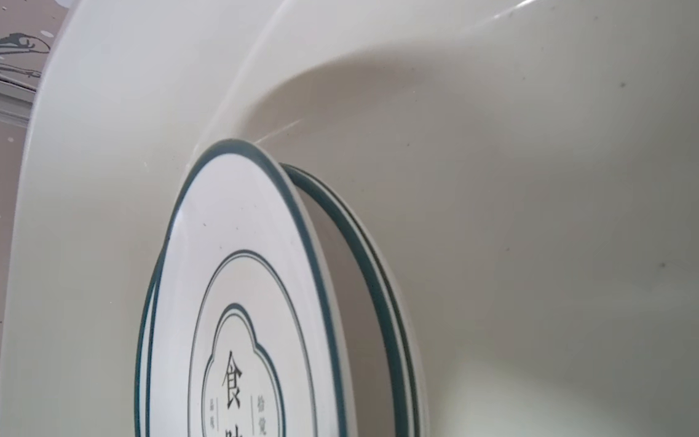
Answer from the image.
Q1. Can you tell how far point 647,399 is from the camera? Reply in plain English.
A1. That's 0.095 m.

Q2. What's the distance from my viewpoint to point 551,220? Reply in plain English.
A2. Its depth is about 0.114 m.

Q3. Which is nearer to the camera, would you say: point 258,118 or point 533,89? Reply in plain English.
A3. That would be point 533,89.

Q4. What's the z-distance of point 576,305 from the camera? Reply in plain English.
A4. Close to 0.107 m.

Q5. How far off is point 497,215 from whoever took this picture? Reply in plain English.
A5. Maybe 0.124 m.

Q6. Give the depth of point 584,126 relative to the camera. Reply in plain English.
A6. It's roughly 0.112 m from the lens.

